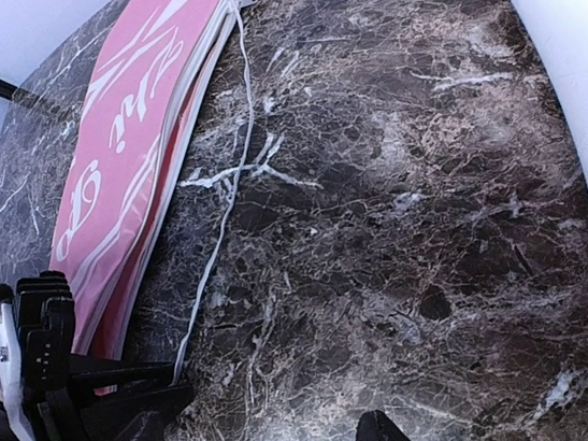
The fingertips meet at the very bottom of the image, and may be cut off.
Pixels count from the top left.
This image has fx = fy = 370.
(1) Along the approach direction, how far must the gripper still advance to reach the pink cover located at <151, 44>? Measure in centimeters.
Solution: 31.0cm
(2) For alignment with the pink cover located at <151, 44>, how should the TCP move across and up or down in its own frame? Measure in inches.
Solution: 4.3in left, then 5.0in up
